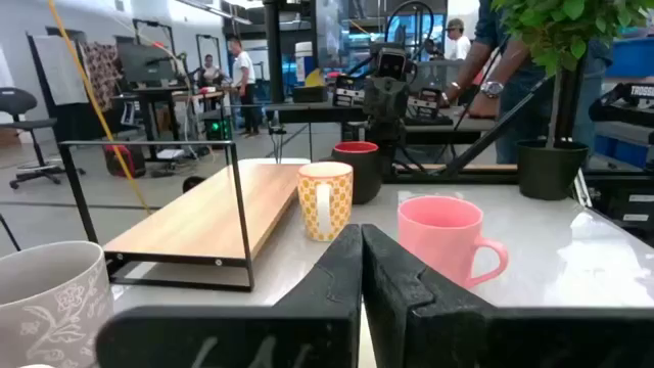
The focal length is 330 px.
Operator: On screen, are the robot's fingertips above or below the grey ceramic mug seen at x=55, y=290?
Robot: In the frame, the robot's fingertips are above the grey ceramic mug seen at x=55, y=290.
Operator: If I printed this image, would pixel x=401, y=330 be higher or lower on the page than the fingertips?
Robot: Pixel x=401, y=330 is lower in the image.
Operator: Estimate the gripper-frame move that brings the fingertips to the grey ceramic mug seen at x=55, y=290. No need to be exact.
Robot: Move 23 cm to the left, 11 cm down and 12 cm forward.
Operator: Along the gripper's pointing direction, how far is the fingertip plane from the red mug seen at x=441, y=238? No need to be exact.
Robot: Approximately 20 cm.
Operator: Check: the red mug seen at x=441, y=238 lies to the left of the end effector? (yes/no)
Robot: No.
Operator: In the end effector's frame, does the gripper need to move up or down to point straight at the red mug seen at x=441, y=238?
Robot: In the tool frame, the vertical direction toward the red mug seen at x=441, y=238 is down.
